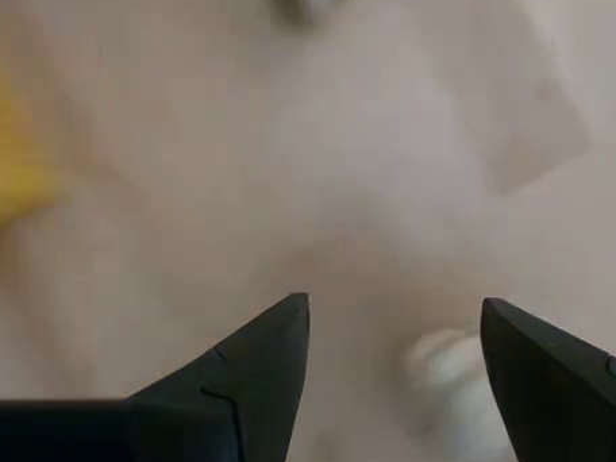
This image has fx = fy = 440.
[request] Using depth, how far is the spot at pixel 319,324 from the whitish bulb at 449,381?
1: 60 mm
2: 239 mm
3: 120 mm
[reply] 1
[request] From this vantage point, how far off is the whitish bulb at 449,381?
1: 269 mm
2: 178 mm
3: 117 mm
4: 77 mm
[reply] 2
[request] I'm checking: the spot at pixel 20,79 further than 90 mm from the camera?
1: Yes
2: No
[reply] 1
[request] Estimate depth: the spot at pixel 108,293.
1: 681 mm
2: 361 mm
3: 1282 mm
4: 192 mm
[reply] 4
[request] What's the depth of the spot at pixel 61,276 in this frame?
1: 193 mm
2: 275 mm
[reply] 1
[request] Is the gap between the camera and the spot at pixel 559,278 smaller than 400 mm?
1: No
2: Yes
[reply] 2
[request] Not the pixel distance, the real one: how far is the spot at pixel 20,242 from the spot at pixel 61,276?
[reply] 22 mm.
